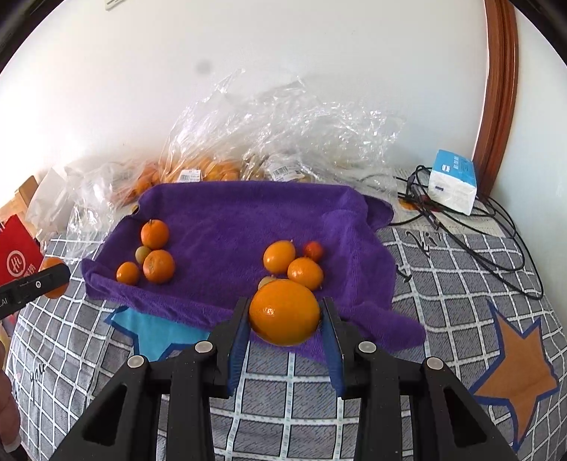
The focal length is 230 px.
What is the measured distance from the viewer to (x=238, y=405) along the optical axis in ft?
0.487

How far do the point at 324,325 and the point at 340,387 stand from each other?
37 millimetres

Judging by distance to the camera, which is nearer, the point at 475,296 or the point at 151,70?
the point at 475,296

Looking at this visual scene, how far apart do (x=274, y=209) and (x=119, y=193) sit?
0.954 feet

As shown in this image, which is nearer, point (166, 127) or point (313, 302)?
point (313, 302)

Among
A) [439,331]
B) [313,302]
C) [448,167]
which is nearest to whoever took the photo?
[313,302]

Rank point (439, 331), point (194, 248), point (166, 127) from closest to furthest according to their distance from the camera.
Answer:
point (439, 331)
point (194, 248)
point (166, 127)

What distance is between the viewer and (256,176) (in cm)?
35.1

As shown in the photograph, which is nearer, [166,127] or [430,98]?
[430,98]

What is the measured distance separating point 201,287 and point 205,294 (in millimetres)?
12

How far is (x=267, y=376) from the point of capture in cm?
16.8

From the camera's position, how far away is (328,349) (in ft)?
0.283

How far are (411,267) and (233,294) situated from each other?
202mm

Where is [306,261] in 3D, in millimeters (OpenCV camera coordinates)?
(23, 30, 221)

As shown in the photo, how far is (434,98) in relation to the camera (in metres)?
0.336

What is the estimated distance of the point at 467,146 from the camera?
382 millimetres

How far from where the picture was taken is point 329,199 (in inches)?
12.27

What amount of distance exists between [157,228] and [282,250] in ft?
0.573

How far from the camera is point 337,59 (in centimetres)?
32.6

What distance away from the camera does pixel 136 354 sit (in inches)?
7.12

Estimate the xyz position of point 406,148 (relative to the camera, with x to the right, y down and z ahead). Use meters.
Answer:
(0.259, -0.177, 0.415)

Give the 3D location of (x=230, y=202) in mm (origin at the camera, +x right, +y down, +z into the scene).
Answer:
(-80, -43, 343)

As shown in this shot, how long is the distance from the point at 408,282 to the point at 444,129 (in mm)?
386
